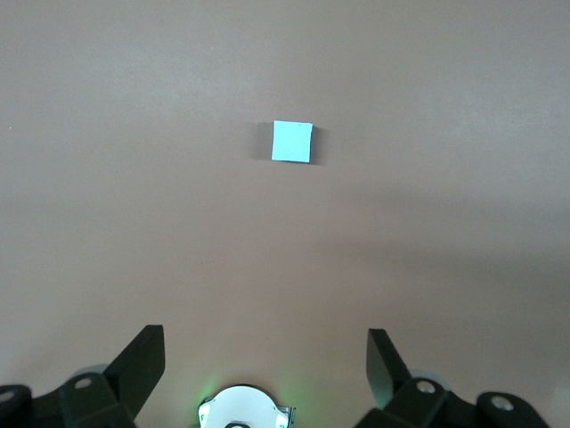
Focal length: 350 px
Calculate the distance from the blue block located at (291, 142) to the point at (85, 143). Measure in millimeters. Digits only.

365

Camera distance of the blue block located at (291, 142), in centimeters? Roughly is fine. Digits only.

53

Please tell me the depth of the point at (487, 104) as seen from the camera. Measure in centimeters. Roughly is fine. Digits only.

56

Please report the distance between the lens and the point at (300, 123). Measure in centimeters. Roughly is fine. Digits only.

53

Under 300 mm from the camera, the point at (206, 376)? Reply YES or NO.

NO

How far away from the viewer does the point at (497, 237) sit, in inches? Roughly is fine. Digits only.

24

